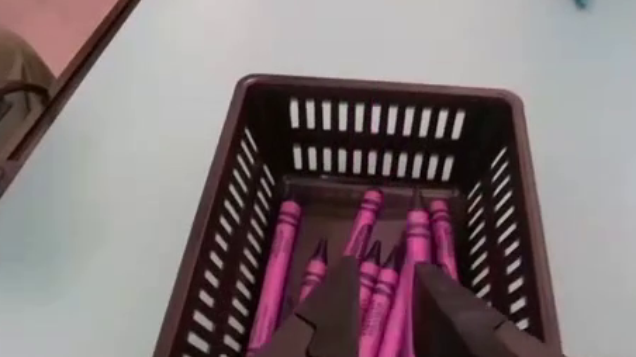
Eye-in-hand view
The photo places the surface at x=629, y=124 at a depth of 23 centimeters.
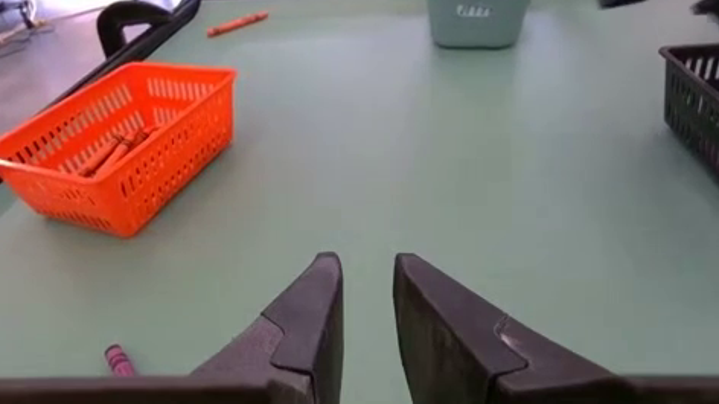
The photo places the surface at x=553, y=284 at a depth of 28 centimeters.
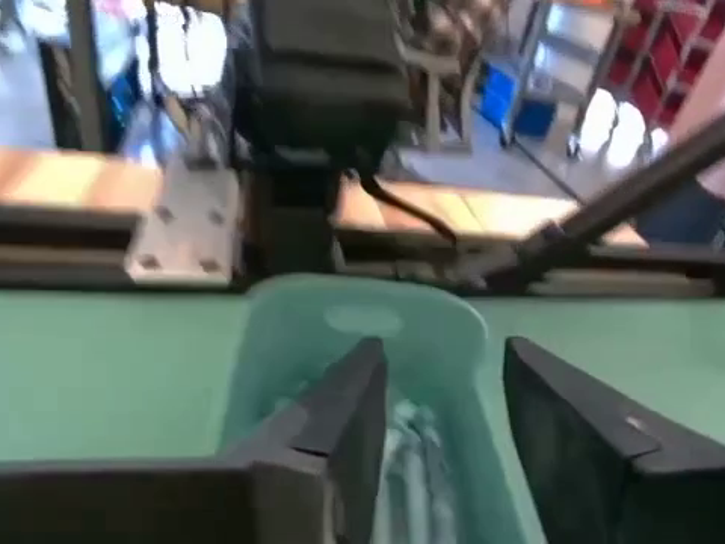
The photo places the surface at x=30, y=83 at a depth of 237 centimeters.
